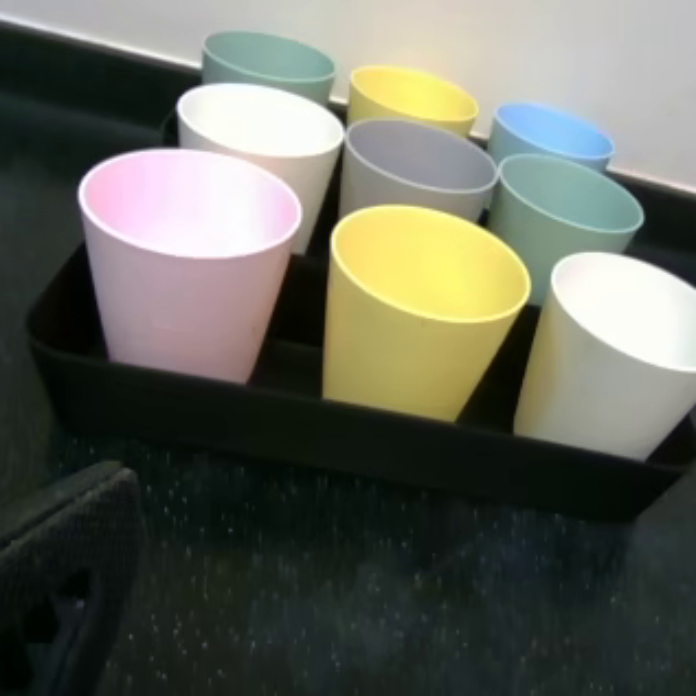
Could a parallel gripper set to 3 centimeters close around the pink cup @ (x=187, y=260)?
No
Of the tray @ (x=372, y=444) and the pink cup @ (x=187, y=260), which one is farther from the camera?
The tray
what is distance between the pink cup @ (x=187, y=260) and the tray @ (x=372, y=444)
0.108 meters
